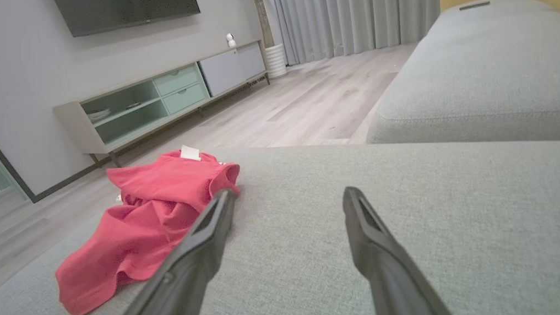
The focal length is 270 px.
Please report the distance between the lens and the garment located at (146,218).
a) 0.29 meters b) 0.14 meters
a
For the point at (157,149) and the point at (187,36), which is farther from the camera?
a) the point at (157,149) b) the point at (187,36)
b
Given the low TV cabinet located at (151,103) and the point at (352,142), return the one farther from the camera.
a) the point at (352,142) b) the low TV cabinet located at (151,103)
b
At what distance from the camera does the point at (117,97) appear?
a) 0.91 meters b) 8.75 meters c) 1.93 meters d) 4.11 meters
c
Given 0.5 meters, is the point at (286,184) nearer the camera than that?
a) Yes b) No
a
Is the point at (70,160) nearer to the point the photo was taken from than the point at (120,307)?
a) Yes b) No
b
How distant is the point at (187,36) from the garment located at (146,218)?
a) 11.61 meters b) 2.84 meters c) 5.74 meters d) 23.45 meters
b
